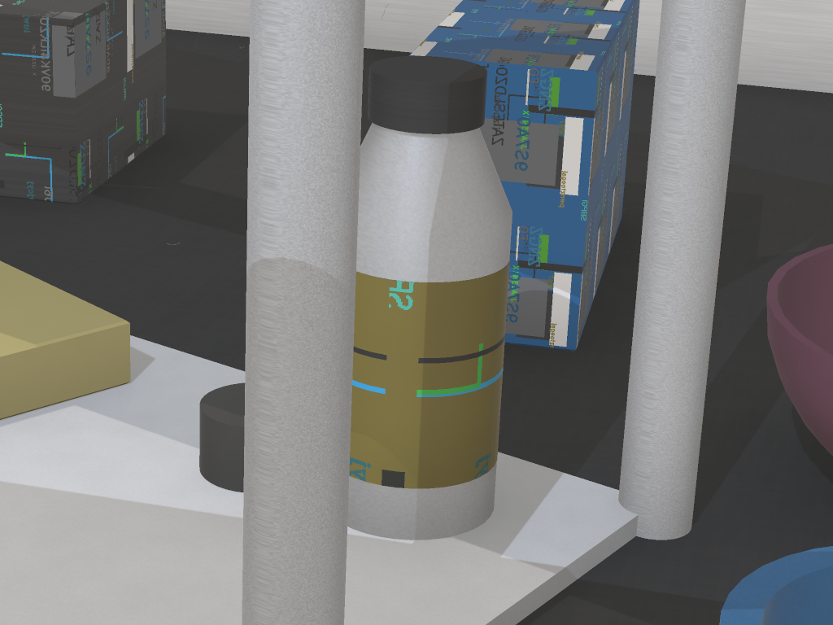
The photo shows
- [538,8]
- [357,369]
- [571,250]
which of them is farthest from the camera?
[538,8]

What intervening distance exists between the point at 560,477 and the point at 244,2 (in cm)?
61.9

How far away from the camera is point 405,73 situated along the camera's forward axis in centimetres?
47.9

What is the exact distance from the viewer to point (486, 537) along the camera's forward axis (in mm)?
508

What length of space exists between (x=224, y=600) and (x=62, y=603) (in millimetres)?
39

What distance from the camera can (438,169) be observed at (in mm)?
477

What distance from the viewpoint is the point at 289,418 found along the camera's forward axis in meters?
0.36

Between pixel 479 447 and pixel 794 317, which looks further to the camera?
pixel 794 317

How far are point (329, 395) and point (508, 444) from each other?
0.725 feet

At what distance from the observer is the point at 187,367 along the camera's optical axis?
611mm

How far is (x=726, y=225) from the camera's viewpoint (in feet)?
2.63

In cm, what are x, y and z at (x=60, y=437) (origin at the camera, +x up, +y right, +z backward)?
(-3.6, -10.4, -55.6)

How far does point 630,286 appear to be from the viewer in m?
0.72

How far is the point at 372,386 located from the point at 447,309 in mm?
29

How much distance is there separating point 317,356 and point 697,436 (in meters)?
0.19

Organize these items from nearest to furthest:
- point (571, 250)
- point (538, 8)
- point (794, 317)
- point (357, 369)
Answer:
point (357, 369), point (794, 317), point (571, 250), point (538, 8)

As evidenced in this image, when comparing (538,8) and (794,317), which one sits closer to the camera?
(794,317)

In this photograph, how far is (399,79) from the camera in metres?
0.47

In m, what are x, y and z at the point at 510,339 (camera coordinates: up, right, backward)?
(-0.009, 0.032, -0.660)

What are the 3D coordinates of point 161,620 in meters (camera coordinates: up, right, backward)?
(-0.074, -0.061, -0.459)

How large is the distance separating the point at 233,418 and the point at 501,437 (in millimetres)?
98

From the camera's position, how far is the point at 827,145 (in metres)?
0.94
